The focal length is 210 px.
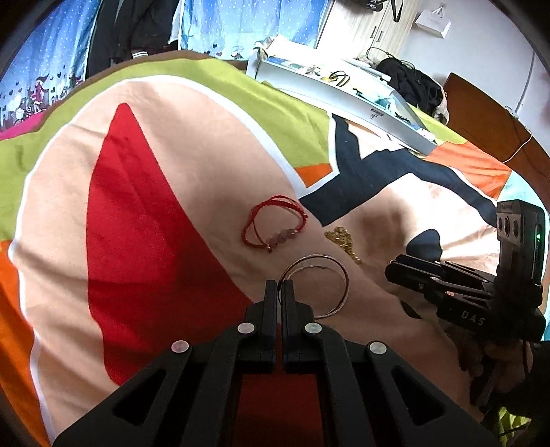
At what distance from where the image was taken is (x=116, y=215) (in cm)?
11.5

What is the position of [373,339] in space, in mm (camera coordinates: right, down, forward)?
(65, 72, 116)

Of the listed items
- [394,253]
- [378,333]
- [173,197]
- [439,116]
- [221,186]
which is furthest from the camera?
[439,116]

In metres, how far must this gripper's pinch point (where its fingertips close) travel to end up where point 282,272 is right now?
0.028

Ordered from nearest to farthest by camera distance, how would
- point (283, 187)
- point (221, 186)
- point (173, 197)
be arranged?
point (173, 197), point (221, 186), point (283, 187)

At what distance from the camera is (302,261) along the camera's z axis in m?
0.167

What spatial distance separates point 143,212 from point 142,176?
3.0 cm

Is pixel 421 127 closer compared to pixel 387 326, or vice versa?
pixel 387 326

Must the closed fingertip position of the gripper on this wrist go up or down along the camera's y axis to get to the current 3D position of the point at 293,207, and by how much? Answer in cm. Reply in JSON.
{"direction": "up", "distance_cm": 5.6}

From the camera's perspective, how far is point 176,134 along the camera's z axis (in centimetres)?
15.4

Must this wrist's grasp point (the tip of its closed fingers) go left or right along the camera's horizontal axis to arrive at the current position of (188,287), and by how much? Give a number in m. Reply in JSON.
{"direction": "left", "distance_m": 0.056}

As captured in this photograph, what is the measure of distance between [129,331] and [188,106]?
0.629ft

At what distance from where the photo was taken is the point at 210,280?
0.135m

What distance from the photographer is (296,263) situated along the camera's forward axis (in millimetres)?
165

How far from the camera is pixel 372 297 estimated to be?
139mm

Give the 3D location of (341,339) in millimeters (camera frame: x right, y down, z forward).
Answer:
(25, 41, 70)

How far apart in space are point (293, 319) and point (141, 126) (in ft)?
0.608

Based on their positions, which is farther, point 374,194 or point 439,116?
point 439,116

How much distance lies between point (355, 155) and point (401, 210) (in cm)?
9.3

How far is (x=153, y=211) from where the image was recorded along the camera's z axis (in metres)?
0.132

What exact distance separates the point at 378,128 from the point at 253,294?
0.305m

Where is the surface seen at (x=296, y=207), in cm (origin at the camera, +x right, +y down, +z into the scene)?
(1.9, -2.2, 19.2)

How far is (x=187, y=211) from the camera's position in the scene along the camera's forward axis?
0.485 feet

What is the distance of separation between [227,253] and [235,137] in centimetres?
10.7

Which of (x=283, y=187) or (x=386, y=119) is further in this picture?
(x=386, y=119)

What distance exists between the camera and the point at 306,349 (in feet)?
0.230

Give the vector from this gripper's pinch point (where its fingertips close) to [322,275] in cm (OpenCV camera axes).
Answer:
(3.6, -0.1, 2.8)
